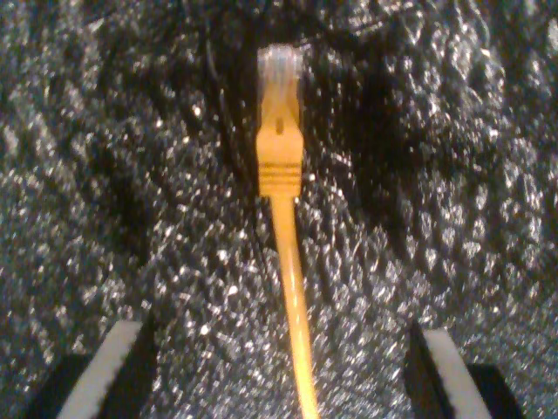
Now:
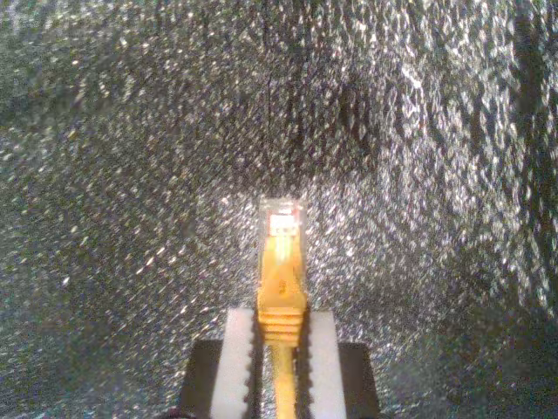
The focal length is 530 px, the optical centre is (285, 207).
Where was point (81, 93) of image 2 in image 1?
out of view
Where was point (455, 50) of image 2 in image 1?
out of view
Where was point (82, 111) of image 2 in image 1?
out of view
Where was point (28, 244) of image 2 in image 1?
out of view
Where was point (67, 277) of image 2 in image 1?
out of view
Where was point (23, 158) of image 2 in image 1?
out of view
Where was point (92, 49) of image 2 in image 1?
out of view
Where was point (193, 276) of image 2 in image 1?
out of view
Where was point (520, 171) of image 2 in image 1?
out of view
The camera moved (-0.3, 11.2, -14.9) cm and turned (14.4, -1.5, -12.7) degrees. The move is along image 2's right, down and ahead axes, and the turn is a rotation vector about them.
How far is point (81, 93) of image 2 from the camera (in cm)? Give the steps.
Match in image 1: out of view, so can't triangulate
Estimated depth: about 29.8 cm
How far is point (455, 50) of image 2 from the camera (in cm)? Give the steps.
Match in image 1: out of view, so can't triangulate
Estimated depth: about 29.5 cm
